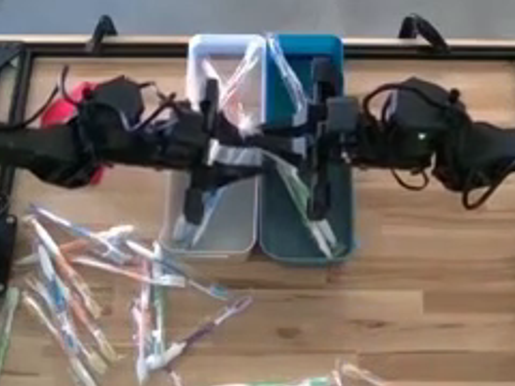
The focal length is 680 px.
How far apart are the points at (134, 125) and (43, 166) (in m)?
0.122
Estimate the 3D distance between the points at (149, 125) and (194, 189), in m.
0.104
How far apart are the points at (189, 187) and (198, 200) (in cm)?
2.0
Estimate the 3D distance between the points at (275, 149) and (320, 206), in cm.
9.5
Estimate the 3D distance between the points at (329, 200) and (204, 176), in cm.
16.9
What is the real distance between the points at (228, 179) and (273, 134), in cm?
10.3
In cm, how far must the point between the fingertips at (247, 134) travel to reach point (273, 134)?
3.0
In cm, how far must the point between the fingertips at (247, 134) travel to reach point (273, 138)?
3.2
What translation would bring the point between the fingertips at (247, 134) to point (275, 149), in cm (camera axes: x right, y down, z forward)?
3.2, 1.7, -0.1
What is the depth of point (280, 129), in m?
0.789
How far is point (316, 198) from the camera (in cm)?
74.3
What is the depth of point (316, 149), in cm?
78.4
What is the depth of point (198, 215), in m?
0.811
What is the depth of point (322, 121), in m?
0.782
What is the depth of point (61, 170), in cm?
81.5
